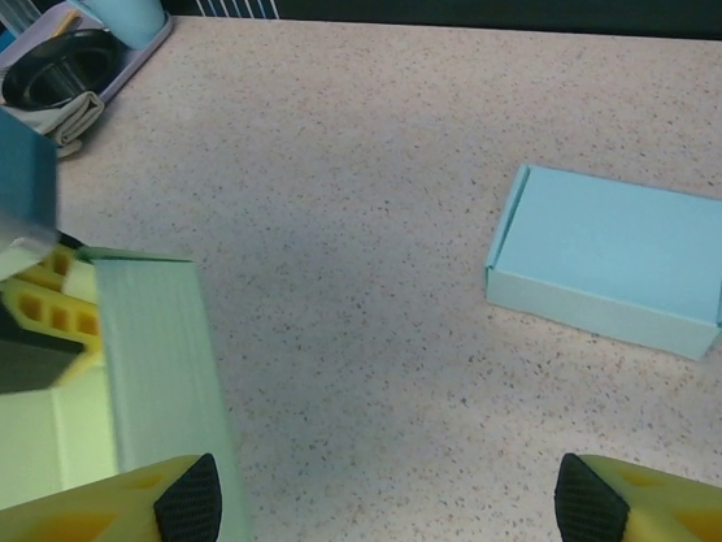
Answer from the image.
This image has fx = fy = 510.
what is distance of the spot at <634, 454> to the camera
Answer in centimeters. 30.8 cm.
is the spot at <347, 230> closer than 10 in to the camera No.
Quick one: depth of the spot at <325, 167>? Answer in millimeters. 496 mm.
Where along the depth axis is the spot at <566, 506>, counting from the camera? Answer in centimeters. 8.6 cm.
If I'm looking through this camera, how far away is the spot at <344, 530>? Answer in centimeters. 31.9 cm.
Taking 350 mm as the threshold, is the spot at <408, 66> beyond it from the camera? Yes.
